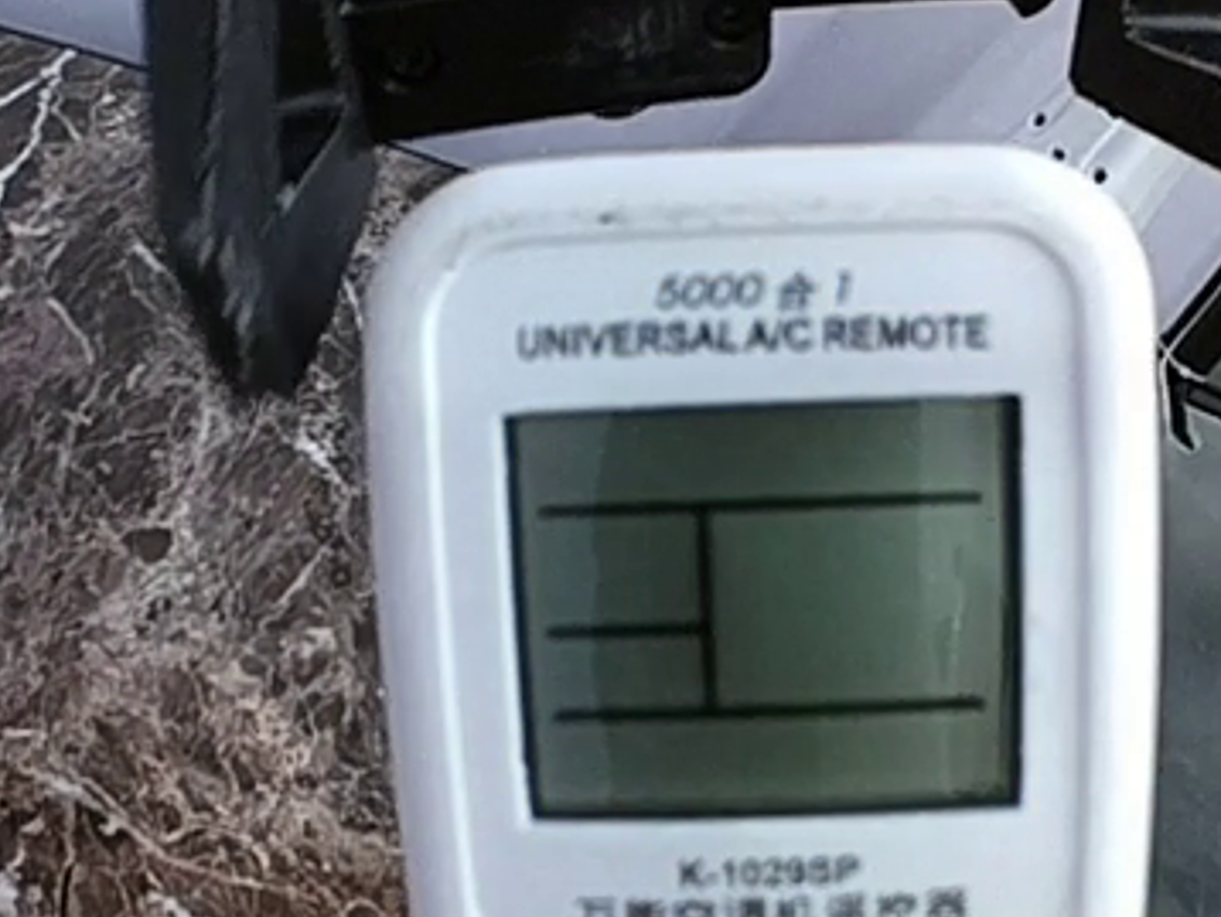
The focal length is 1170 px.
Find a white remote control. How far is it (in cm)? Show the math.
Position in the image: (769, 444)
Edge pixels: (397, 743), (1151, 743)
Size in pixels = 1151 - 397 = 754 px
Physical size ~ 4.7 cm
Depth = focal length * physical size / size in pixels = 1170 * 4.7 / 754 = 7.3 cm
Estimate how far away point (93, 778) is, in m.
0.29
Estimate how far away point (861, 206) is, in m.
0.07
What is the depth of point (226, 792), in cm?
31.3
